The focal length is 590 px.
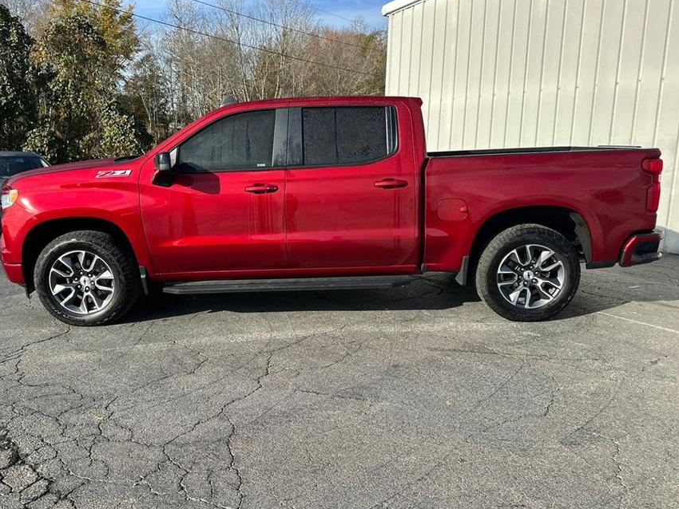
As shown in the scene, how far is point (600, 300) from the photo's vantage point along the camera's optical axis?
19.8 ft

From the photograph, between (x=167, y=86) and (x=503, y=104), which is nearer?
(x=503, y=104)

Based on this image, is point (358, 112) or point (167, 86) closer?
point (358, 112)

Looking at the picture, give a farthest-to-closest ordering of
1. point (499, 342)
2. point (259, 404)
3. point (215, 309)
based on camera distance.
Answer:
point (215, 309), point (499, 342), point (259, 404)

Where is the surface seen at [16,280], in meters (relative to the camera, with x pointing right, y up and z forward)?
(-2.83, -0.23, 5.10)

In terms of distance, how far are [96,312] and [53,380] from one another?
1.15 m

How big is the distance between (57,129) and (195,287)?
1688 centimetres

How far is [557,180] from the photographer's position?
5024 millimetres

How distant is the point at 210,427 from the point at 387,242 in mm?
2353

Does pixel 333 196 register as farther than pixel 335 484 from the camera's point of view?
Yes

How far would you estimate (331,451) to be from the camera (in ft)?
10.1

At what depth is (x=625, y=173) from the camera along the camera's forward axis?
5.07 m

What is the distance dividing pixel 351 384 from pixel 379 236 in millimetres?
1553

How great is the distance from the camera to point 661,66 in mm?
8598

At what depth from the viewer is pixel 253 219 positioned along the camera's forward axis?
4966mm

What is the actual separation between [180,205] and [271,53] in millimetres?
33752

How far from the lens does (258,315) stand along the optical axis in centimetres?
545

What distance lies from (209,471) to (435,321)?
2859 millimetres

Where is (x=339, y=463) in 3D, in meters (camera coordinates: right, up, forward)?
(0.00, -1.06, 2.97)

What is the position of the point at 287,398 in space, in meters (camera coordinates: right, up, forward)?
(-0.33, -0.91, 3.71)

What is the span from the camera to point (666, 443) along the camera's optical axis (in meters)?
3.18

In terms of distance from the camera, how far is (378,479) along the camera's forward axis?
2829 millimetres

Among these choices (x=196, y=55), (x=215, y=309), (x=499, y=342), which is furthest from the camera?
(x=196, y=55)
